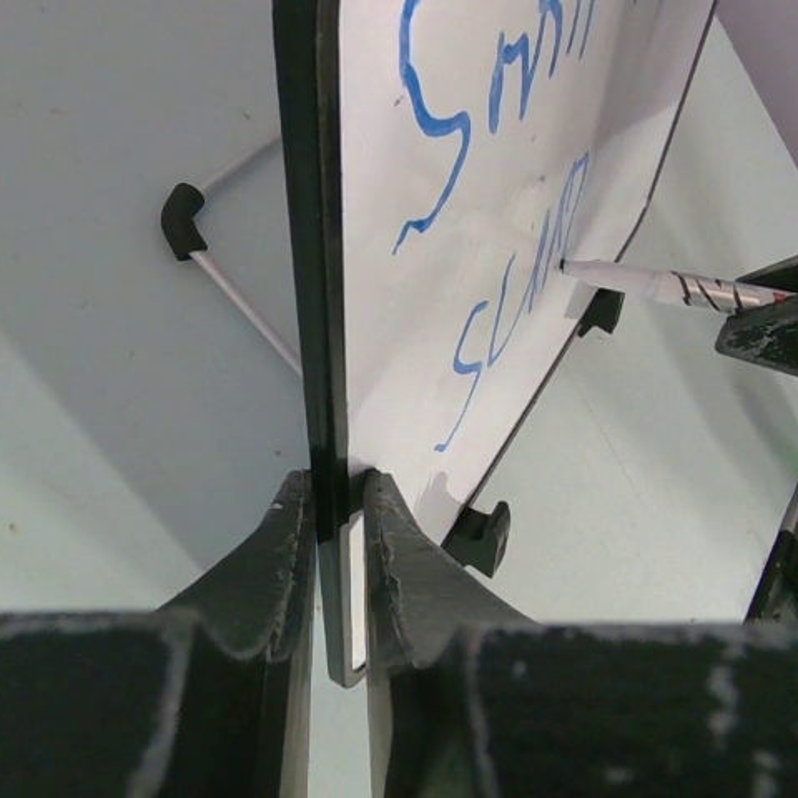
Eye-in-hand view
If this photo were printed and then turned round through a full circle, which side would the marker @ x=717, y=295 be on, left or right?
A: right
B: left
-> A
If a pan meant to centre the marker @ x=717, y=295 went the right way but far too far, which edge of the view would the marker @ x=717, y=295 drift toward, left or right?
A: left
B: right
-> A
